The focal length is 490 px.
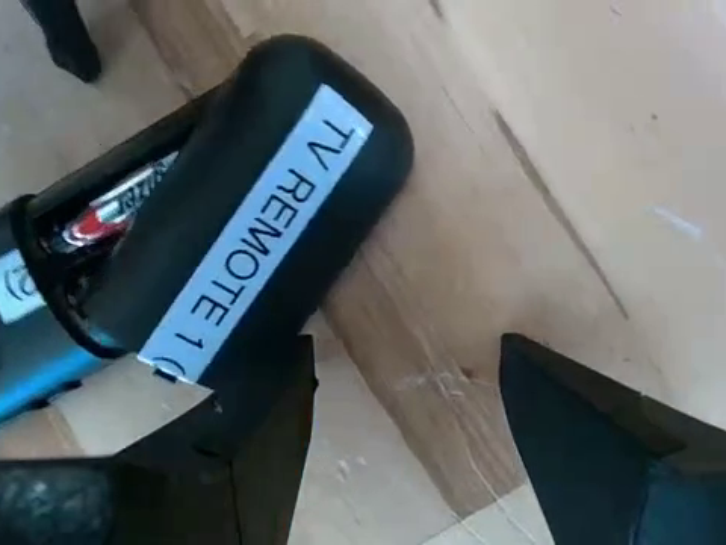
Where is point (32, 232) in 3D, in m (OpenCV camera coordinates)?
(-0.067, -0.008, 0.098)

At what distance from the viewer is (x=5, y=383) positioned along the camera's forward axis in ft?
0.322

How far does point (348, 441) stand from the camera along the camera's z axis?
0.106 metres

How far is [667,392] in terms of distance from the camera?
4.03 inches

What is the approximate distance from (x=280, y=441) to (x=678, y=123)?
0.098 meters

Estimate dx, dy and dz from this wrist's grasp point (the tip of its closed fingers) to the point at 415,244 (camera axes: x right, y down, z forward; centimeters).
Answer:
(0.0, -2.5, -0.5)

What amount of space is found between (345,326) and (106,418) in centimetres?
6.0

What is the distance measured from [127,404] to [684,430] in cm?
10.8

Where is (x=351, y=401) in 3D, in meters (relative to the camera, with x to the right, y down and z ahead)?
(-0.002, 0.028, 0.106)

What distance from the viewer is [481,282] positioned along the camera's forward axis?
0.338 ft

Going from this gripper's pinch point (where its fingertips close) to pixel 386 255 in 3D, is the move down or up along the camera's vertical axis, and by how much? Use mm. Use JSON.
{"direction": "up", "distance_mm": 22}

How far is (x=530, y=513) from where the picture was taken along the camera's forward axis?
106mm

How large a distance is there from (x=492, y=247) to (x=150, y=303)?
6.8 centimetres

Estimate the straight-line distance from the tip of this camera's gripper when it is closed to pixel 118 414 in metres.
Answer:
0.069

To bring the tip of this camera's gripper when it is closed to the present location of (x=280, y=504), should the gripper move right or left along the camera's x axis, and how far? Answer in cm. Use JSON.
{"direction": "left", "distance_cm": 2.4}

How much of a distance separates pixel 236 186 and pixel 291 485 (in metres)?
0.053

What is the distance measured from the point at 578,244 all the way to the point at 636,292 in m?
0.016

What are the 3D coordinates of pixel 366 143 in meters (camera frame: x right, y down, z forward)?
(0.001, -0.025, 0.094)

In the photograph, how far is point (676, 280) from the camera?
10.1cm

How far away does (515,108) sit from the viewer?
0.328ft

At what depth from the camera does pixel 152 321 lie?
0.092 metres

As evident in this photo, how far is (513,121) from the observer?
100mm
